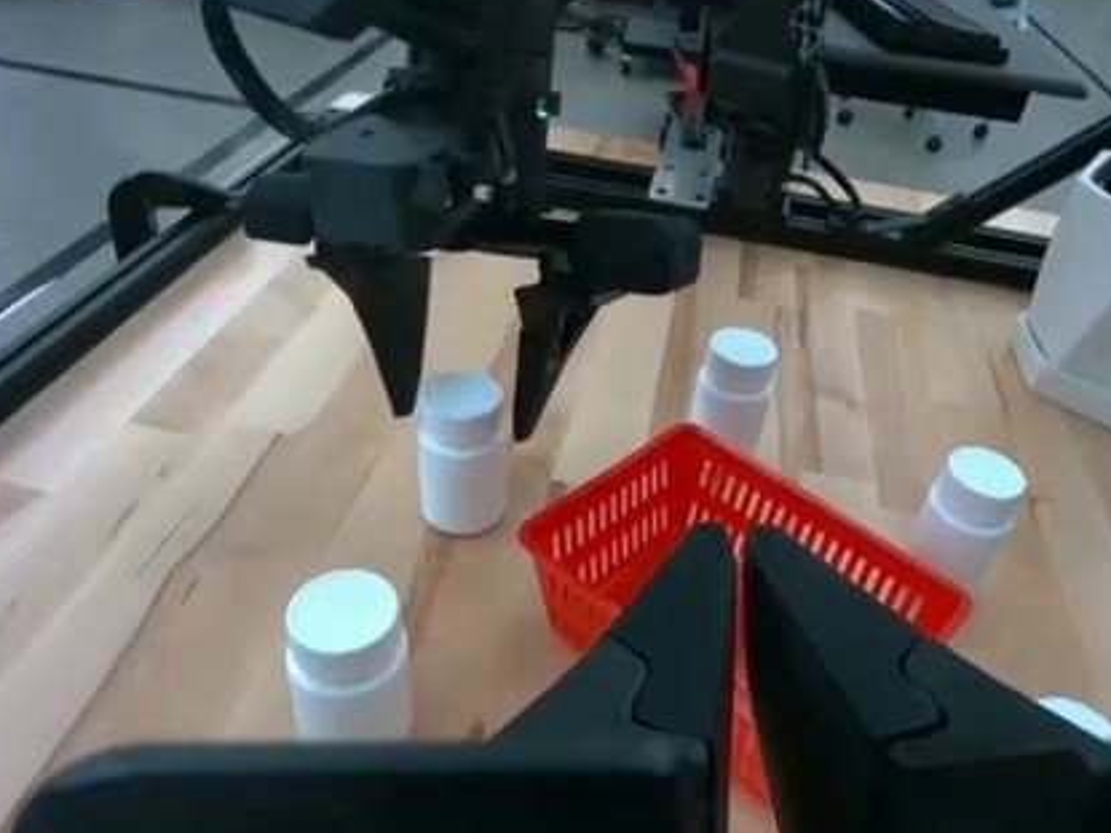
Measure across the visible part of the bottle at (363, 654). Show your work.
True size: about 3.8 cm
Opposite edges: (287, 654), (408, 654)
Apparent size = 408 - 287 = 121 px
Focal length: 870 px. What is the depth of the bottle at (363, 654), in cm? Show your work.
Distance = focal length * true size / apparent size = 870 * 3.8 / 121 = 27.3 cm
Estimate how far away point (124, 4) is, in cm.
368.8
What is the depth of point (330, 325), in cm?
53.7
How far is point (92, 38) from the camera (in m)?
3.329
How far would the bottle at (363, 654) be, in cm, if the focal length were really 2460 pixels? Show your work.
Distance = focal length * true size / apparent size = 2460 * 3.8 / 121 = 77.3 cm
